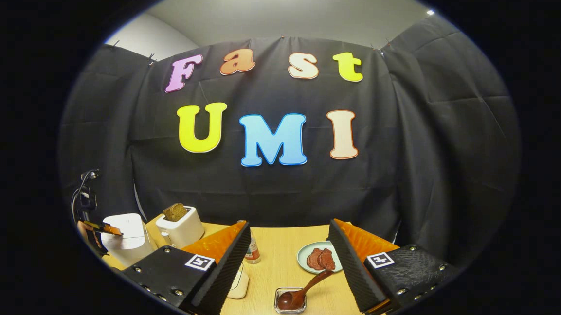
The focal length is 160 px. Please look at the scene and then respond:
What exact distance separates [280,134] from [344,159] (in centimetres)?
38.2

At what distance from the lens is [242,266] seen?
1.425ft

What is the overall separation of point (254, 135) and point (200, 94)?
1.500ft

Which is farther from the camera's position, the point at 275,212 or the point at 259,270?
the point at 275,212

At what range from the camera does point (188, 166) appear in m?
0.80

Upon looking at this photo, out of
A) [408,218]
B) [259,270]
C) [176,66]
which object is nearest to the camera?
[259,270]

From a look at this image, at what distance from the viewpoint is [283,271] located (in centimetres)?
40.4

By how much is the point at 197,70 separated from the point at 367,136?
1165mm

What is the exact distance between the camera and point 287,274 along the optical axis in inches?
15.24

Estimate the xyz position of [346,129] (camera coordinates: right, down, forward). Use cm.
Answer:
(36.7, -18.0, 80.7)

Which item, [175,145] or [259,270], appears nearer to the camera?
[259,270]

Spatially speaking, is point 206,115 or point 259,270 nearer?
point 259,270

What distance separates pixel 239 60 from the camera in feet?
2.57

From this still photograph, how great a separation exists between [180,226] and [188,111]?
70.1 cm

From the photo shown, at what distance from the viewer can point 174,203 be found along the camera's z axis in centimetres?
79.9

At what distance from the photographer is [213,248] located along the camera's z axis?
0.09 meters

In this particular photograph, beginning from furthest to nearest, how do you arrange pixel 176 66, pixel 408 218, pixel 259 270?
1. pixel 176 66
2. pixel 408 218
3. pixel 259 270

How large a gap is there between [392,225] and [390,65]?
1.31 m

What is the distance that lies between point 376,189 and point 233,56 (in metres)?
1.30

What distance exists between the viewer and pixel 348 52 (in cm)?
81.5

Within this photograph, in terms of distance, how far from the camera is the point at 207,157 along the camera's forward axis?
32.00 inches

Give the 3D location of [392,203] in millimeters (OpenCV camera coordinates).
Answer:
(690, 330, 750)

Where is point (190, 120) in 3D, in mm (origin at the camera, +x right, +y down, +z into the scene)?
(-522, -239, 783)
